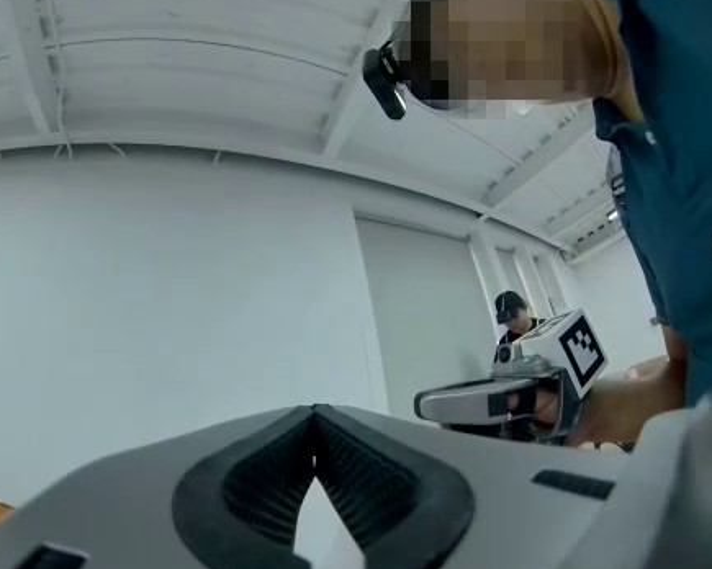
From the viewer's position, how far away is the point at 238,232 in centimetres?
114.1

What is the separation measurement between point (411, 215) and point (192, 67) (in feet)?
5.963

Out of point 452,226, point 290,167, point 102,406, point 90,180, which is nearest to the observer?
point 102,406

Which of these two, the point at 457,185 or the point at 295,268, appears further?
the point at 457,185

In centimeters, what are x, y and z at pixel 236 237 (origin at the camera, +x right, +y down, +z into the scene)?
(-59.3, -23.7, 112.5)

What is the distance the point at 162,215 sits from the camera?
97.4 cm

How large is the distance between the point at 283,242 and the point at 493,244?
2174 mm

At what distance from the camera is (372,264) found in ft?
5.594

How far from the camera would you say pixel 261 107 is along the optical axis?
1174 mm

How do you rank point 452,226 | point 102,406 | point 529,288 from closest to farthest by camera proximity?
point 102,406
point 452,226
point 529,288

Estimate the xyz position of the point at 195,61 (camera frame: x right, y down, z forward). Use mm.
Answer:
(-752, -1155, 811)

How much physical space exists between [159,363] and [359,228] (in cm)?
149.9

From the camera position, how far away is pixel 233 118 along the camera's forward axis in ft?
3.840

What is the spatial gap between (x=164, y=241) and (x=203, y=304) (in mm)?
390

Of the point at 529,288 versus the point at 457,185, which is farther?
the point at 529,288

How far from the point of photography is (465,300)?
206.7 centimetres

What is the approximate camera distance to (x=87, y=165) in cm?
81.4

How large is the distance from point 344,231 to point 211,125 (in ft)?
3.399

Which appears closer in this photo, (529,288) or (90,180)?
(90,180)

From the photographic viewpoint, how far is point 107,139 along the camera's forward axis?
81.4 cm

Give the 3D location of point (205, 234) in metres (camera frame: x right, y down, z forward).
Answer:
(-0.732, -0.249, 1.051)

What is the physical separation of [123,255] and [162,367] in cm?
56.2

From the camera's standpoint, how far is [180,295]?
2.938 feet
